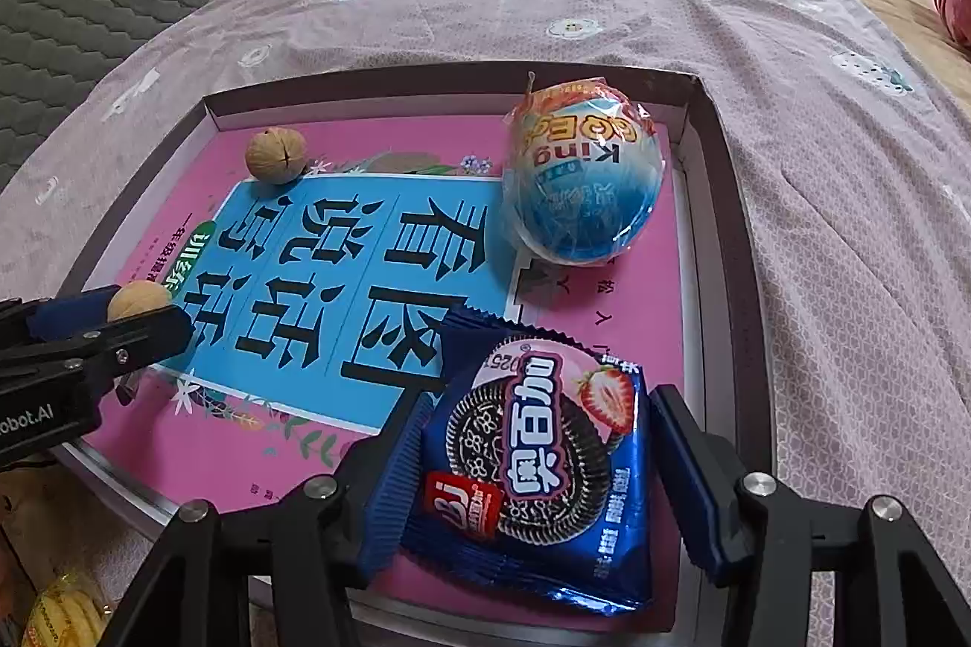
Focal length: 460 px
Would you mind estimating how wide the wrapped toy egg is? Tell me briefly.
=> About 5.2 centimetres across.
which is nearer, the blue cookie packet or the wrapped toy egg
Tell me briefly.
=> Closer: the blue cookie packet
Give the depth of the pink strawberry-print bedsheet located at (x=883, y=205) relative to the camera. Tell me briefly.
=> Depth: 17.9 centimetres.
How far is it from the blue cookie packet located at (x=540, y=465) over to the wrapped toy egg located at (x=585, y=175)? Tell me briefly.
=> Straight line: 8.0 centimetres.
